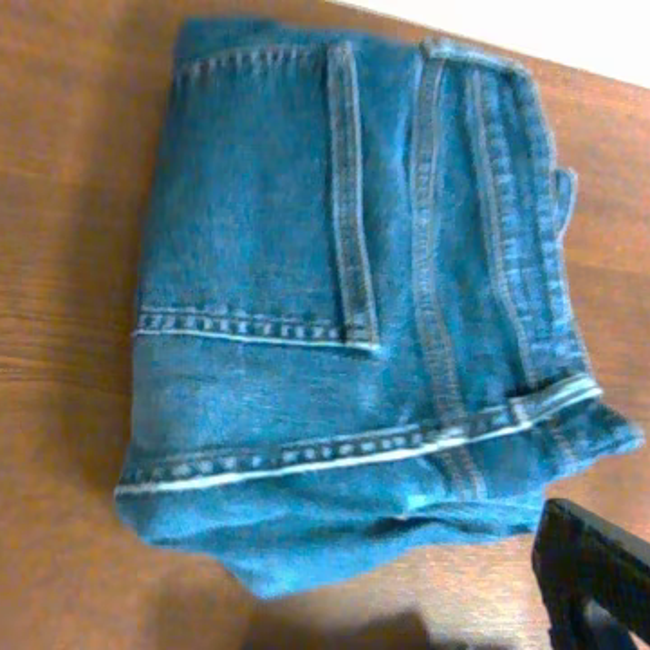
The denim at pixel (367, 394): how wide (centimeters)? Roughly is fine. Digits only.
21

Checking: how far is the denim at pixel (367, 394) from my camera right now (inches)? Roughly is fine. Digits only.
10

